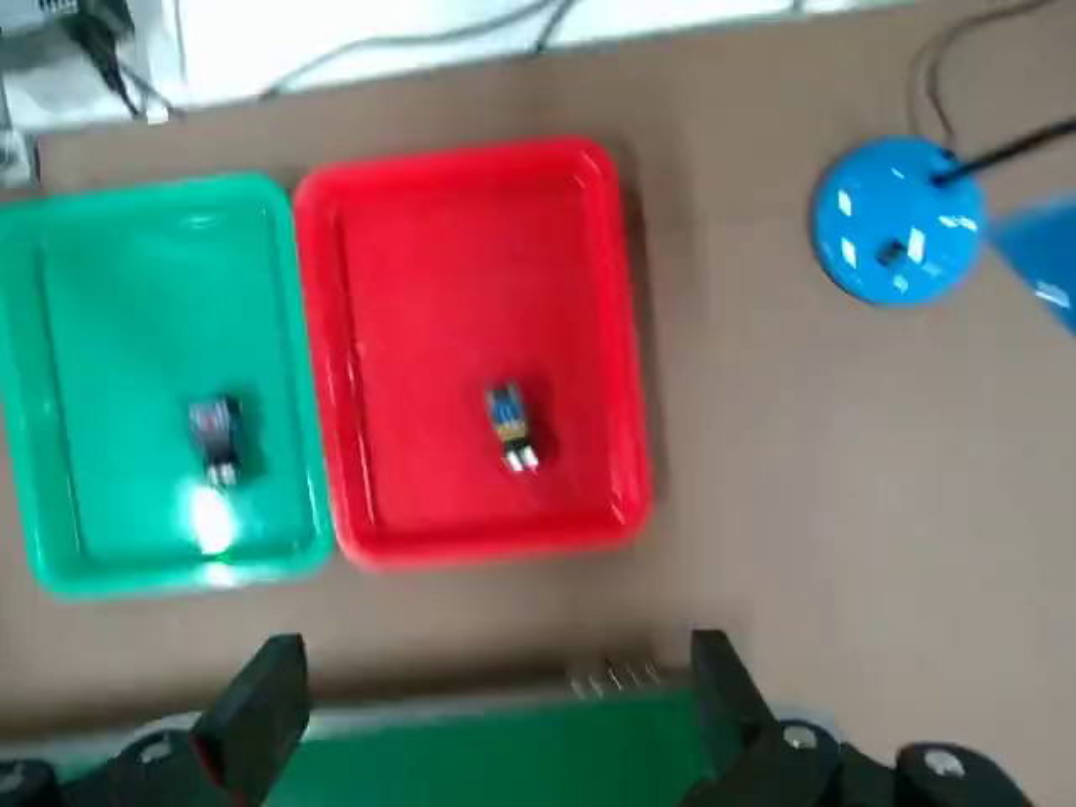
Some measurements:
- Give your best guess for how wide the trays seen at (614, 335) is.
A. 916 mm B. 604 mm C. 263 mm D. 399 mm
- C
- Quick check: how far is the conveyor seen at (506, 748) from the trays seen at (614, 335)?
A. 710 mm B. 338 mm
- B
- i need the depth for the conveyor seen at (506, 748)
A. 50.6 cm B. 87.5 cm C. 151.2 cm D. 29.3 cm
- A
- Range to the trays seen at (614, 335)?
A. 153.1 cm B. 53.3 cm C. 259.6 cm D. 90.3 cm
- B
